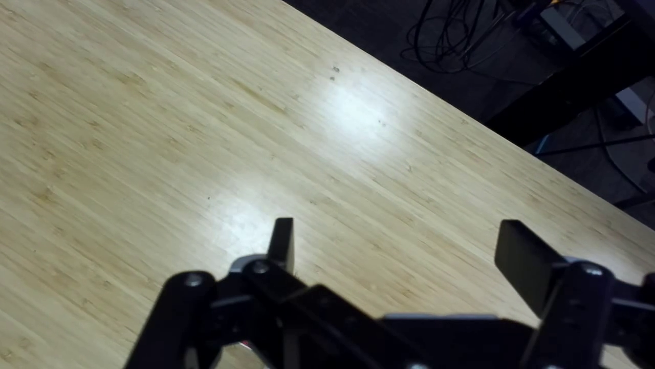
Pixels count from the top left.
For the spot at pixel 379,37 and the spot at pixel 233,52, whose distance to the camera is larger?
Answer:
The spot at pixel 379,37
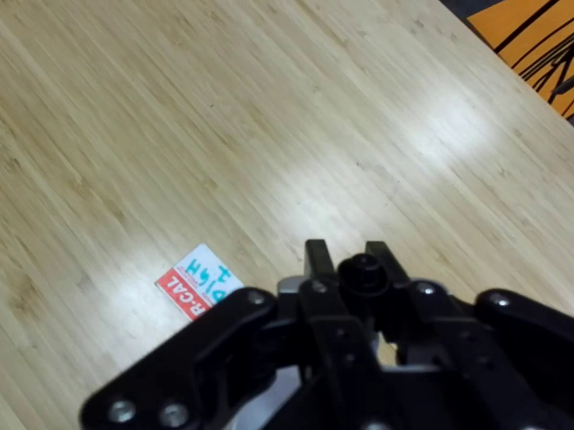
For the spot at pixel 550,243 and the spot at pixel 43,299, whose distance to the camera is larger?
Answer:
The spot at pixel 550,243
